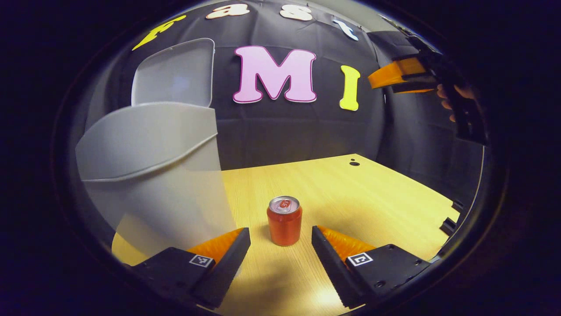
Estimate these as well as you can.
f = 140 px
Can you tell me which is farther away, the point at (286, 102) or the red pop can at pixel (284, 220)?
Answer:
The point at (286, 102), it's more distant.
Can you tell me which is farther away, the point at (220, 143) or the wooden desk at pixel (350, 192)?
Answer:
The point at (220, 143), it's more distant.
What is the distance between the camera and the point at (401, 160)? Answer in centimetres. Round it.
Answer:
Estimated at 64 centimetres.
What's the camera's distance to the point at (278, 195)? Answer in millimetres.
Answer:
Around 448 millimetres.
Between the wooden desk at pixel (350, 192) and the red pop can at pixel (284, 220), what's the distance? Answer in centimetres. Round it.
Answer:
Roughly 32 centimetres.
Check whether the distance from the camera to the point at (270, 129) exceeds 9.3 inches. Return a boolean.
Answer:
true
